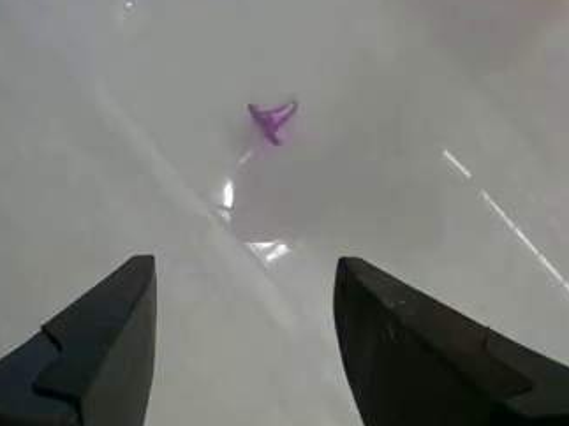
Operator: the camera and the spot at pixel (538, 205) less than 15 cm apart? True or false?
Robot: False.
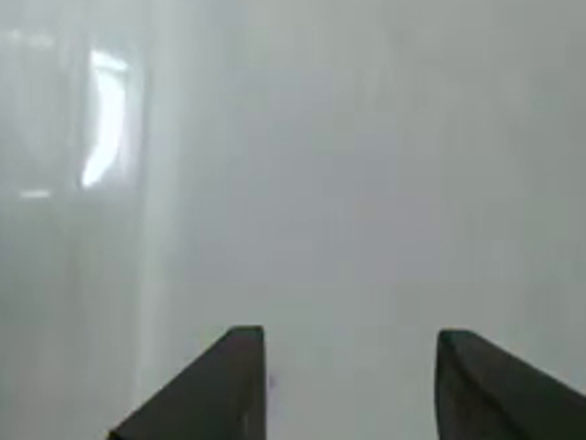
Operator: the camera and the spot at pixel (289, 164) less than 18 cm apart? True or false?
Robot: False.
